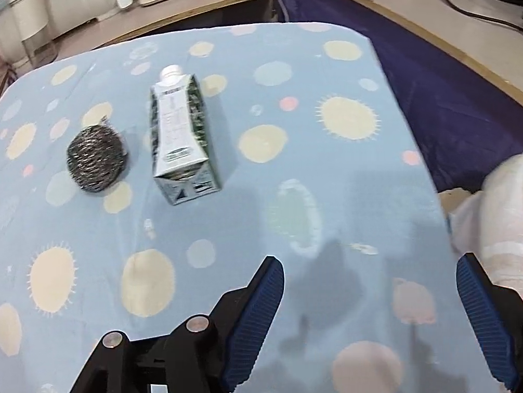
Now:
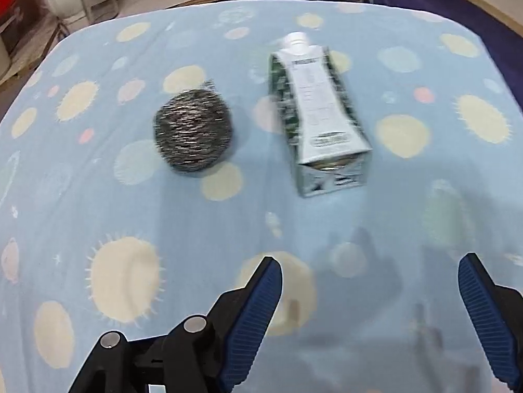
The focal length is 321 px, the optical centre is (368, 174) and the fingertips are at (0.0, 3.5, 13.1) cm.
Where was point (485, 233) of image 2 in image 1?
[333, 225]
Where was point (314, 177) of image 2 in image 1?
[172, 187]
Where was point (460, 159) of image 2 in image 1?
[314, 158]
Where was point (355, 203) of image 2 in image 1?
[212, 206]
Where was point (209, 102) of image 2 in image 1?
[101, 135]
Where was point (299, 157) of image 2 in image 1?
[155, 172]
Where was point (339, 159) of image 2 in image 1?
[185, 170]
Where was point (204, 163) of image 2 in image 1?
[104, 184]
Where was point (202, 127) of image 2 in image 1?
[95, 155]
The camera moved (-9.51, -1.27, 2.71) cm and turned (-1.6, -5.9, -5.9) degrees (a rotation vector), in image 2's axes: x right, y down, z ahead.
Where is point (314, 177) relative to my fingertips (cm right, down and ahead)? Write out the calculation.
Same point in image 1: (172, 187)
Lens distortion: too large to triangulate
Depth by eye ≈ 20.6 cm
Right of the camera = (x - centre x) * depth / focal length = (314 - 368) * 20.6 / 321 = -3.5 cm
Down from the camera = (y - centre y) * depth / focal length = (177 - 174) * 20.6 / 321 = 0.2 cm
From the fingertips = (right, down, depth) - fingertips = (-3.5, 0.2, 20.6) - (0.0, 3.5, 13.1) = (-3.5, -3.3, 7.5) cm
Would closing now pinch that exact spot? no
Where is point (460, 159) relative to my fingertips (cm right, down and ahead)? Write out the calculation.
Same point in image 1: (314, 158)
Lens distortion: small
With the camera's turn undone = (314, 158) rotated by (1.6, 5.9, 5.9) degrees = (350, 146)
Shift in x = 350 - 460 = -110 px
Pixels from centre = 350 - 368 = -18 px
Depth = (focal length * move right - pixels from centre * move ahead) / shift = (321 * (-9.51) - (-18) * 2.71) / (-110) = (-3052.71 - (-48.78)) / (-110) = -3003.93 / (-110) = 27.3 cm
Right of the camera ≈ 8.1 cm
Down from the camera ≈ -1.3 cm
From the fingertips = (right, down, depth) - fingertips = (8.1, -1.3, 27.3) - (0.0, 3.5, 13.1) = (8.1, -4.8, 14.2) cm
Would closing now pinch that exact spot? no
